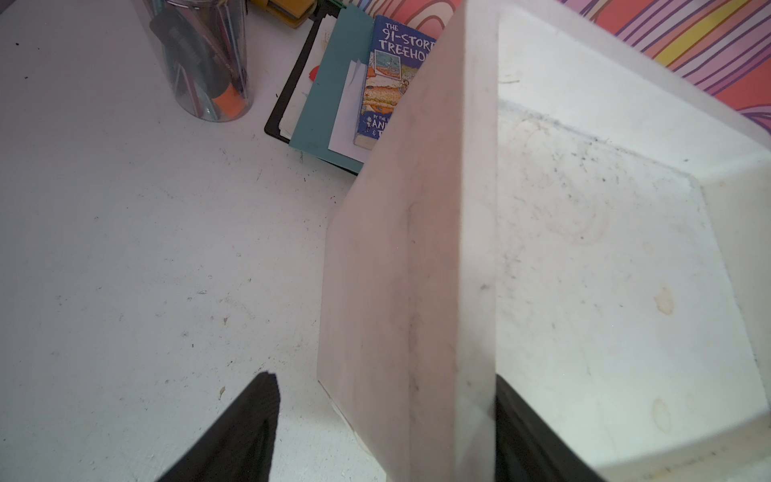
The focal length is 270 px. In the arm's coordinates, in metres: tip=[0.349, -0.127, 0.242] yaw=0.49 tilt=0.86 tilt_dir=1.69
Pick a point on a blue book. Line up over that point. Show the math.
Blue book: pixel (387, 84)
Spot straight below the gripper: (304, 350)
Error right in the picture ≈ 0.071 m
Error up in the picture ≈ 0.314 m
Picture right, in the arm's axes = (cos(yaw), sin(yaw)) = (cos(0.49), sin(0.49)) = (0.882, 0.471)
Picture up, in the arm's axes = (-sin(yaw), cos(yaw)) = (-0.471, 0.882)
Move = error right × picture right + error up × picture up = 0.071 × (0.882, 0.471) + 0.314 × (-0.471, 0.882) = (-0.085, 0.310) m
Target = tip + move = (0.349, -0.127) + (-0.085, 0.310) = (0.264, 0.183) m
Distance to move = √((-0.085)² + 0.310²) = 0.321 m
Lined up already (within 0.02 m)? 0.321 ≥ 0.02, so no
